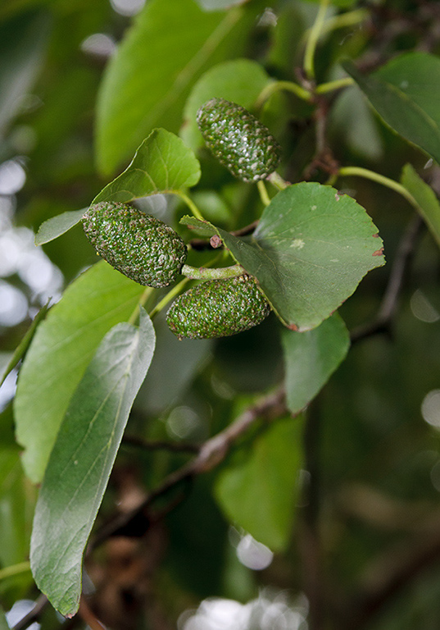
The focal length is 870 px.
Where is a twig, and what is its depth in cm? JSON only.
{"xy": [193, 466], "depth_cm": 25.2}
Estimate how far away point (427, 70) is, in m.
0.221
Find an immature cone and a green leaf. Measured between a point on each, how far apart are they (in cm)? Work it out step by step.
Immature cone: at (218, 308), depth ~ 16.5 cm
Green leaf: at (87, 459), depth ~ 17.8 cm
Offset across the image ~ 4.1 cm
Depth offset = 17.8 - 16.5 = 1.3 cm
Straight-line distance = sqrt(offset across the image**2 + depth offset**2) = sqrt(4.1**2 + 1.3**2) = 4.3 cm
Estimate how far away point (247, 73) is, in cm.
22.7
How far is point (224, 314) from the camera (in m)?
0.165
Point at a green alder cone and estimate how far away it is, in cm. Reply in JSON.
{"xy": [135, 243], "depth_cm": 16.5}
